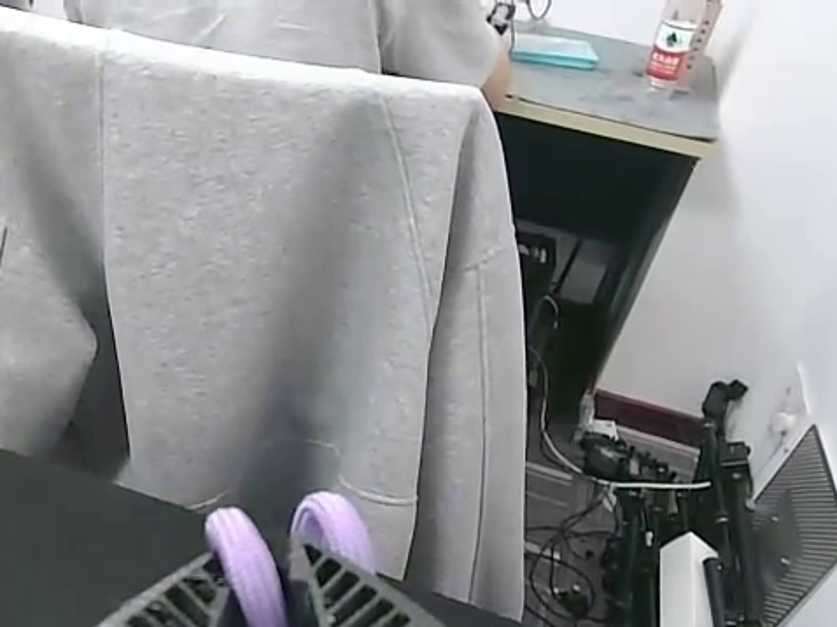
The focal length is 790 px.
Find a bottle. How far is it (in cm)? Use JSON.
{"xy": [685, 30], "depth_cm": 142.5}
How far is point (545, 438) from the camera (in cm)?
165.3
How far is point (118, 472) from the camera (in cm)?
77.1
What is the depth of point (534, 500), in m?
1.52
